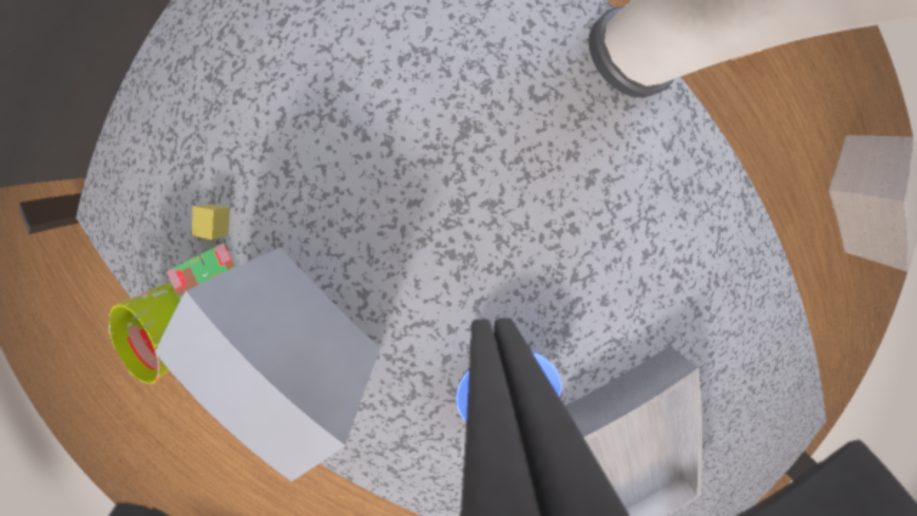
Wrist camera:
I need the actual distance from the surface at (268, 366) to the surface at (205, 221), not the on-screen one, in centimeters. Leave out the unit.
16.6

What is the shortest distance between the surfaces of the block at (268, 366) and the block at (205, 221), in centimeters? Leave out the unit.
5.1

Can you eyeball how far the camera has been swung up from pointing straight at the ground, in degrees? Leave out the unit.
13

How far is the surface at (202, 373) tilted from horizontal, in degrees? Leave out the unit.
0

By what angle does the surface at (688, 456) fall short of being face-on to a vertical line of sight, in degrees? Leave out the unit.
88

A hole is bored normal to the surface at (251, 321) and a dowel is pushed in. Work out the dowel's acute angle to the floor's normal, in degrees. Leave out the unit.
90

